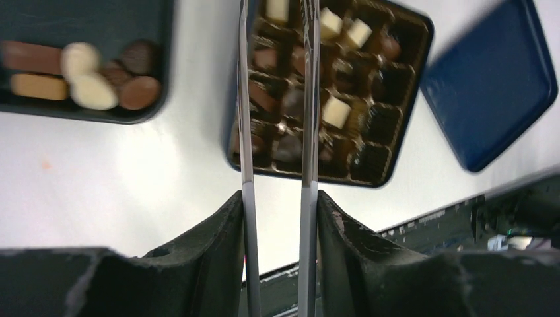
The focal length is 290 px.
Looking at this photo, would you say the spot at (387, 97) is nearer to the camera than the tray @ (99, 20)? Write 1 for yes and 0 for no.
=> 0
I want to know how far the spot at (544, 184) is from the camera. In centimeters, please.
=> About 47 centimeters from the camera.
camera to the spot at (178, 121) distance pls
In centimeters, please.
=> 29 centimeters from the camera.
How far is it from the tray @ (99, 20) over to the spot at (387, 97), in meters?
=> Around 0.29 meters, point to point.
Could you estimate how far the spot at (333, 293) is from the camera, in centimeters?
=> 9 centimeters or so.
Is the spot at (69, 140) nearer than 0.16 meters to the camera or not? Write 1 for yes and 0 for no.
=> 0
